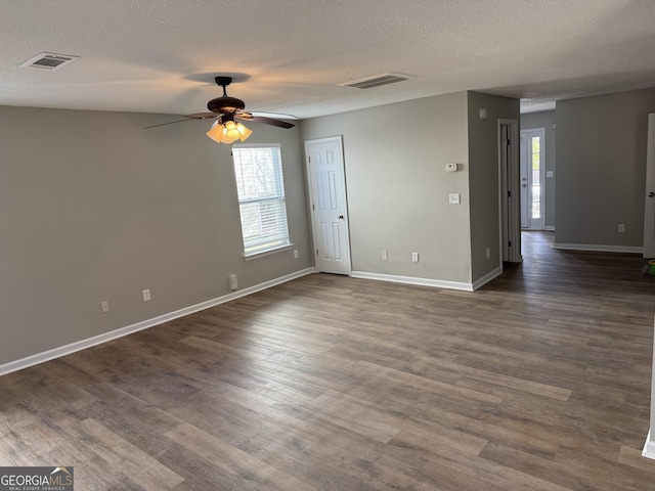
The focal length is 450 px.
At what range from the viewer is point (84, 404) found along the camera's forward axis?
3.42m

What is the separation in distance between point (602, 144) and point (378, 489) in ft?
21.3

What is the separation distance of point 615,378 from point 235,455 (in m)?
2.66

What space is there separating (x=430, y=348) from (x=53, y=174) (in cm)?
391

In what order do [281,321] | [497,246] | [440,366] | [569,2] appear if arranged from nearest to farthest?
[569,2] < [440,366] < [281,321] < [497,246]

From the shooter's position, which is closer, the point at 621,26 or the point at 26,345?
the point at 621,26

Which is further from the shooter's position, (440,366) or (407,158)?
(407,158)

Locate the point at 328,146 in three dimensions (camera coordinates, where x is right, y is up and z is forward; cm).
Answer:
(1, 145, 655)

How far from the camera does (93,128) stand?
15.0 ft

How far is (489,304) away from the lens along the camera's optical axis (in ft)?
16.3

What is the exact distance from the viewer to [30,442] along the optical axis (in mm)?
2951

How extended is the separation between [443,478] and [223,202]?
4.38m

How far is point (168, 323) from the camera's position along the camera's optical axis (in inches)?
204

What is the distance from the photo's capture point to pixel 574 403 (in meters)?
2.90

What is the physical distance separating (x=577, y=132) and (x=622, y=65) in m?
2.86

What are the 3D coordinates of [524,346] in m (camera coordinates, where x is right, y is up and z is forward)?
(1.69, -0.86, 3.81)

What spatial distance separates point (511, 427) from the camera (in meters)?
2.71

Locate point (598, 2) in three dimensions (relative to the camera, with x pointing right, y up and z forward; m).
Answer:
(1.42, 1.27, 2.33)

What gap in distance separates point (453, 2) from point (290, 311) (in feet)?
12.6

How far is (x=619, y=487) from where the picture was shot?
2.16 metres

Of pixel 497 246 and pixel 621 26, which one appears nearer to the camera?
pixel 621 26

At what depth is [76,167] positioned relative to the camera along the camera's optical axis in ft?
14.6

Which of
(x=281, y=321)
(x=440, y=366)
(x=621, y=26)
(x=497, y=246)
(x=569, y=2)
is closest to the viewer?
(x=569, y=2)
